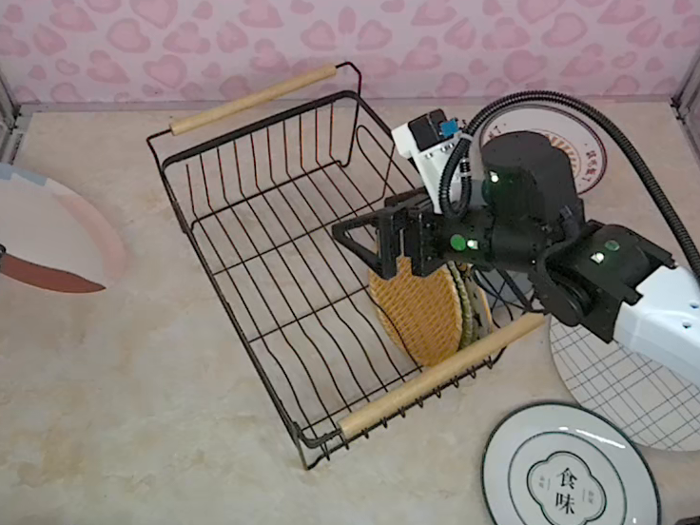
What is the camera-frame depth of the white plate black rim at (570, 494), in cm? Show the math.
Real span ~ 20.2 cm
Edges: (482, 494), (659, 494)
Span in the image = 659 - 482 = 177 px
Focal length ~ 710 px
Distance = focal length * real span / span in the image = 710 * 20.2 / 177 = 81.0 cm
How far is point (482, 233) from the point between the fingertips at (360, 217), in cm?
14.5
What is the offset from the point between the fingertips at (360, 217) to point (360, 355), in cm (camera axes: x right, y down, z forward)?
1.2, 18.8, 16.3
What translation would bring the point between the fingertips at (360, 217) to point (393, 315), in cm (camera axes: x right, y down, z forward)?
5.7, 14.5, 20.2
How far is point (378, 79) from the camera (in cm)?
122.8
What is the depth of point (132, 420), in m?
0.887
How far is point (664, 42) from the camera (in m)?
1.178
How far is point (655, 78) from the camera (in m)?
1.235
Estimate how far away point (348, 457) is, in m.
0.848
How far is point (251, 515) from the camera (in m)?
0.815
